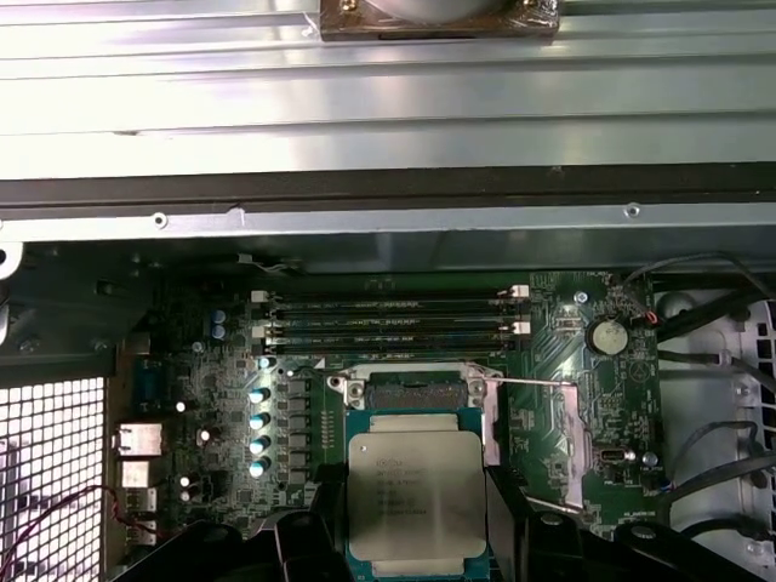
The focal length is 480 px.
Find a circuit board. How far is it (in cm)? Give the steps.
Pixel: (279, 336)
Opposite edges: (153, 404), (658, 404)
Size in the image = 658 − 153 = 505 px
Real size ≈ 29.6 cm
Depth = focal length × real size / size in the image = 480 × 29.6 / 505 = 28.1 cm
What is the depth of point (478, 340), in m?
0.28
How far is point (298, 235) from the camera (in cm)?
14.5
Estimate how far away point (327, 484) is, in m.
0.14
